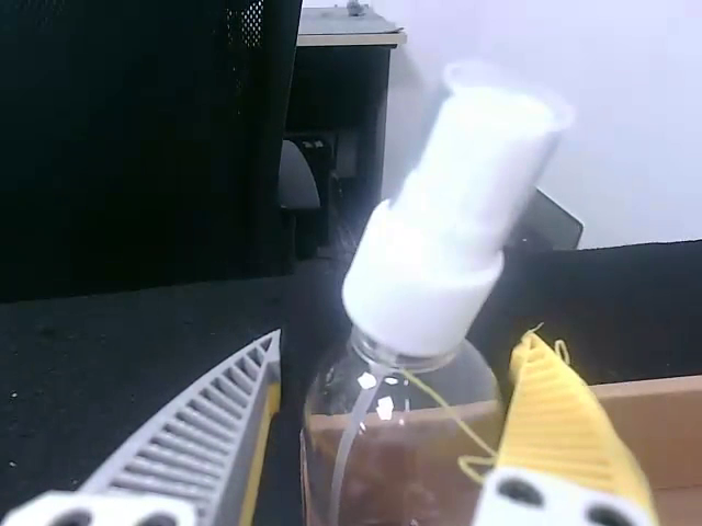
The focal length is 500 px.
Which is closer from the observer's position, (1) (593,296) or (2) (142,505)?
(2) (142,505)

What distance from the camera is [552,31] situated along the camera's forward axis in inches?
44.29

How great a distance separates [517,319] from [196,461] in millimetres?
238

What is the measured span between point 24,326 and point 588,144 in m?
1.076

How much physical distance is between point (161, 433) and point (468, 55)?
1.561 meters

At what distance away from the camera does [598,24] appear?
38.58 inches

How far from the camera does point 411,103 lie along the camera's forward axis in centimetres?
152.9

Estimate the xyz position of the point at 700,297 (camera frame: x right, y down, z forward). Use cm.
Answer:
(21.8, 2.5, 30.1)

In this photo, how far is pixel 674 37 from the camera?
31.89 inches

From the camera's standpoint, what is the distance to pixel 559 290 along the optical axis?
1.006 ft

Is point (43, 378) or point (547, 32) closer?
point (43, 378)

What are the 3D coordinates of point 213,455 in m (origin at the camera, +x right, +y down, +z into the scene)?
(-0.022, 0.035, 0.088)

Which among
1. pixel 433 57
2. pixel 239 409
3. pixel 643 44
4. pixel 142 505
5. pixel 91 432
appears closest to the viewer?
pixel 142 505

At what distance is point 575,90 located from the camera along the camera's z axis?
107.6 cm

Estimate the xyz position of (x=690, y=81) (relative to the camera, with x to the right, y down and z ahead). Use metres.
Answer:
(0.559, -0.278, 0.791)

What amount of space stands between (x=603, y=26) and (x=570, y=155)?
0.265 m

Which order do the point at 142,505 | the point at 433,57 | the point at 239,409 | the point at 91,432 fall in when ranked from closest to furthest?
the point at 142,505, the point at 239,409, the point at 91,432, the point at 433,57

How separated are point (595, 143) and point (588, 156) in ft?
0.110

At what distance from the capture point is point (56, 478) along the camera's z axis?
0.212 m

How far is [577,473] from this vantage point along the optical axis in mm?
83

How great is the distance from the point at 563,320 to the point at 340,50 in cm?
132.0

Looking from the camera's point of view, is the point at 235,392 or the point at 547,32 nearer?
the point at 235,392

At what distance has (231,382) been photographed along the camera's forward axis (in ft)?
0.345
